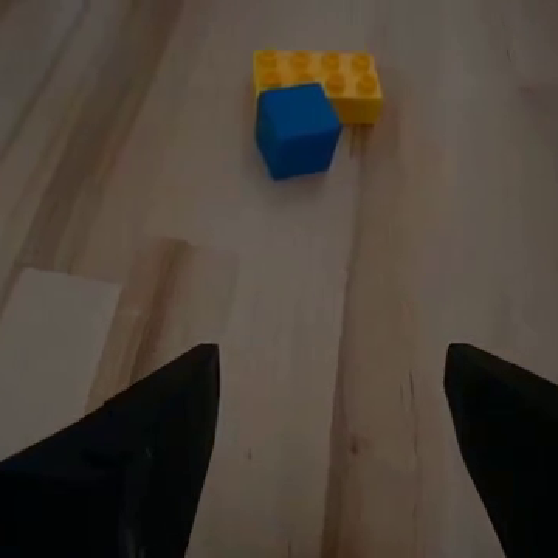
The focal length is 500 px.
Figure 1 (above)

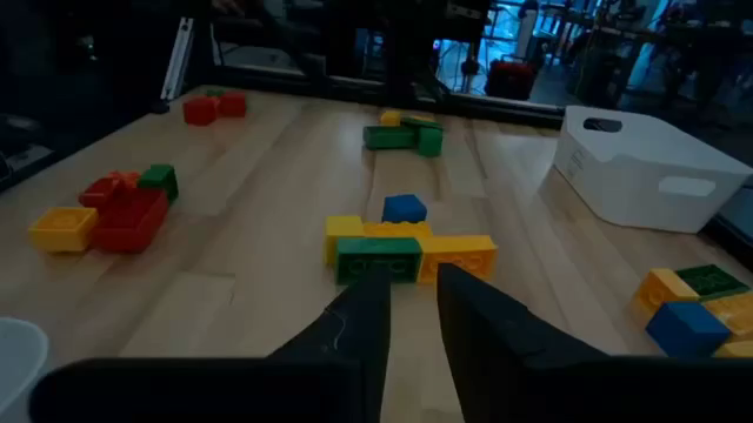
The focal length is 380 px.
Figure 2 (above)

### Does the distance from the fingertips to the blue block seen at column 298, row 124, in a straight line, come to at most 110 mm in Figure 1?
no

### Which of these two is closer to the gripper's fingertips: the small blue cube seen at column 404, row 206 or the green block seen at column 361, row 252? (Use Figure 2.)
the green block

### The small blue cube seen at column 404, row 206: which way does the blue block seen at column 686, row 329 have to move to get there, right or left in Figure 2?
left

